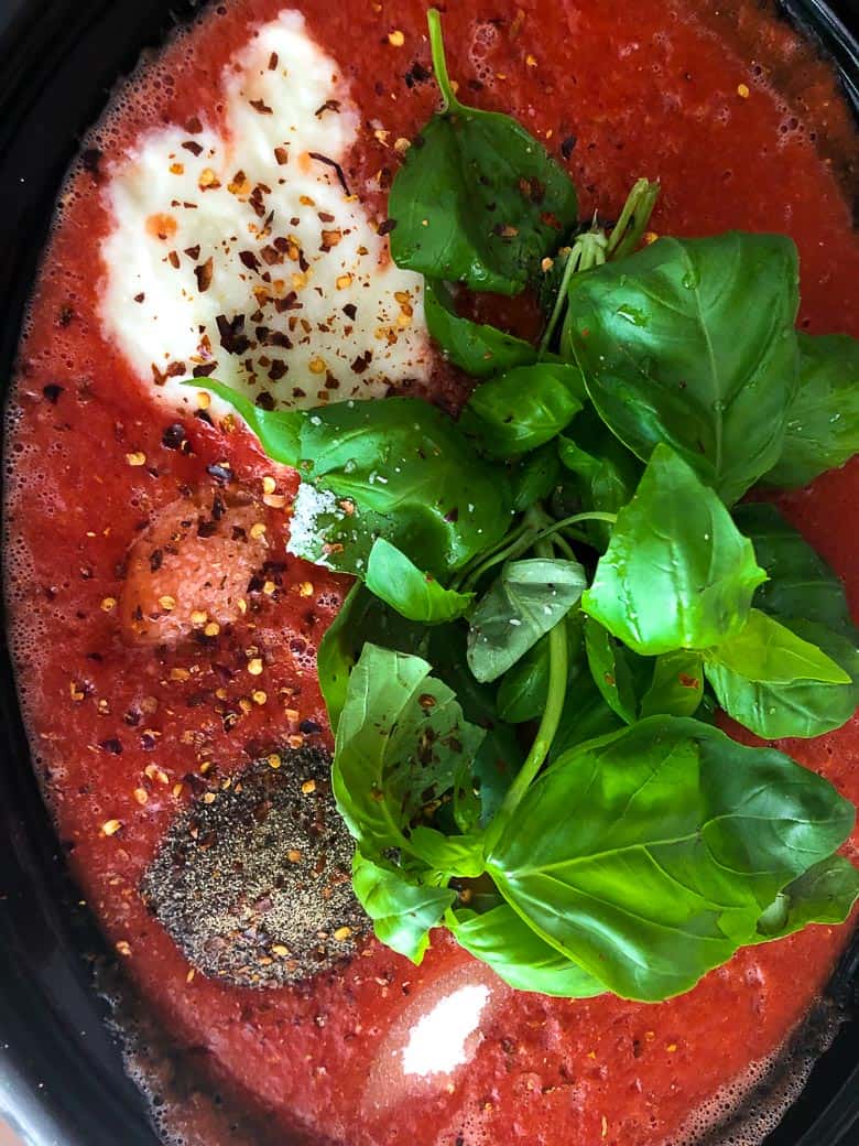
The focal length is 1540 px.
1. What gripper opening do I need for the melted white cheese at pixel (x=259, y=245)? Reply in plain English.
Looks like 8.3 centimeters.
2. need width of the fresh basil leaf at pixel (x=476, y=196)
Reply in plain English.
I'd estimate 4.1 centimeters.
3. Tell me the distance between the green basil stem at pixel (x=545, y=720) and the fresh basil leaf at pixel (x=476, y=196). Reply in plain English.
Best guess: 12.3 centimeters.
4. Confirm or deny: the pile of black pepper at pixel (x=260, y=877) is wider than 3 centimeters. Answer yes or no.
Yes
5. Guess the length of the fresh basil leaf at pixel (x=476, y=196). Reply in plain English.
Looks like 6.8 centimeters.
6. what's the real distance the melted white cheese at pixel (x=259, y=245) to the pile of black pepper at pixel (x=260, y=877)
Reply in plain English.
About 15.4 centimeters, straight-line.
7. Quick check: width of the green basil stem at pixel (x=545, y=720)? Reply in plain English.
About 0.4 centimeters.
